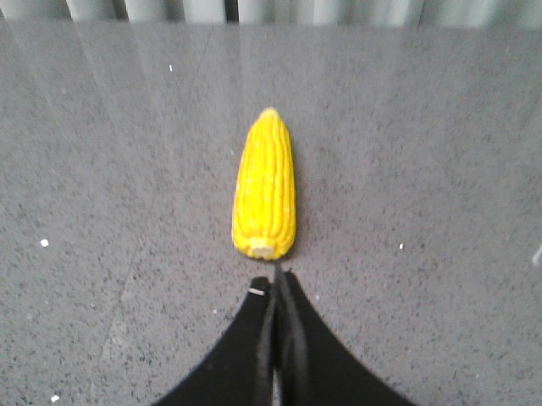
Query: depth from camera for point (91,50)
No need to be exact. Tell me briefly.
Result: The estimated depth of point (91,50) from the camera is 0.58 m.
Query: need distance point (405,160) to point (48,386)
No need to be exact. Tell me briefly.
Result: Point (405,160) and point (48,386) sit about 0.36 m from each other.
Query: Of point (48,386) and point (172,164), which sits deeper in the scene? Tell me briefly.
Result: Given point (48,386) and point (172,164), the farther one from the lens is point (172,164).
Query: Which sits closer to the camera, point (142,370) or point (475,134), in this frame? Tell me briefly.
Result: Between point (142,370) and point (475,134), the one more in the foreground is point (142,370).
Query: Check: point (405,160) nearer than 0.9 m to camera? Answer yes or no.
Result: yes
